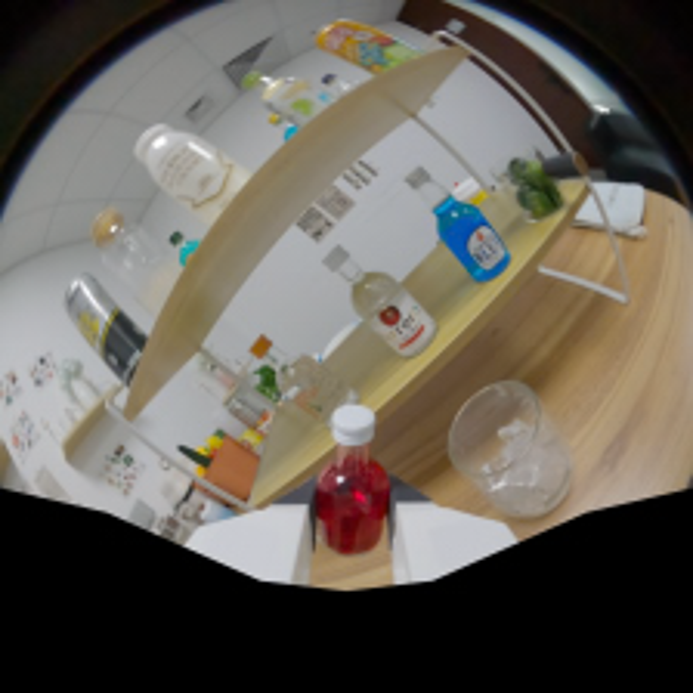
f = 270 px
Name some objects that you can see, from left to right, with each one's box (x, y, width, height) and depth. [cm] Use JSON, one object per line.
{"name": "wooden two-tier shelf", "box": [124, 46, 464, 461], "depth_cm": 18.2}
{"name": "white milk bottle", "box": [133, 124, 118, 102], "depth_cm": 13.5}
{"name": "clear liquor bottle", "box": [322, 244, 114, 112], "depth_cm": 18.2}
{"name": "blue liquid bottle", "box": [405, 167, 105, 115], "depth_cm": 16.3}
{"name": "clear glass cup", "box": [449, 381, 123, 136], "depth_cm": 17.7}
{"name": "clear glass cup", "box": [489, 158, 43, 65], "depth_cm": 17.0}

